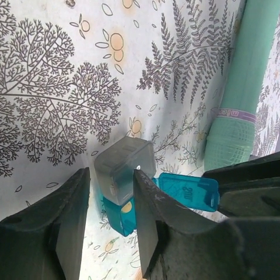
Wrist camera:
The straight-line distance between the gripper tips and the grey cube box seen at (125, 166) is 0.5in.
